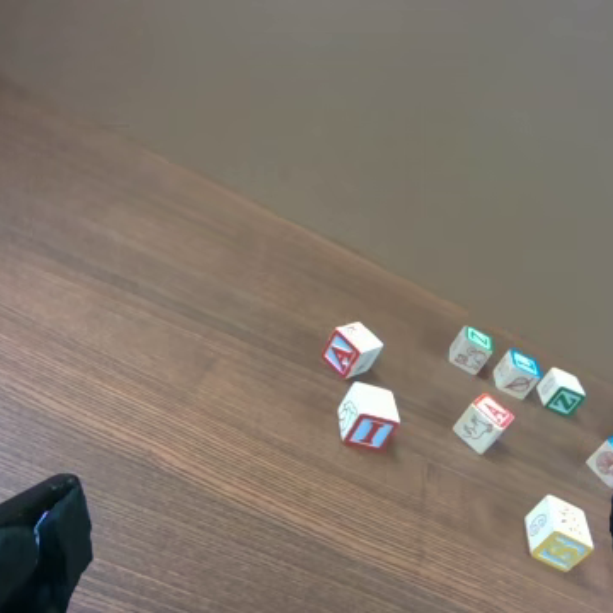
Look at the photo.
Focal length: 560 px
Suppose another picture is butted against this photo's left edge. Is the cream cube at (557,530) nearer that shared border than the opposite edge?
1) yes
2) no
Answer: 2)
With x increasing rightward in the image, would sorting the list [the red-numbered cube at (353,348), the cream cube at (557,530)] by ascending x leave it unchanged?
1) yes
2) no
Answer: 1)
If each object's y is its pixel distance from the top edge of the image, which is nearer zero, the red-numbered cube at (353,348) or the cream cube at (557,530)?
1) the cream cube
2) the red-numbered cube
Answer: 2)
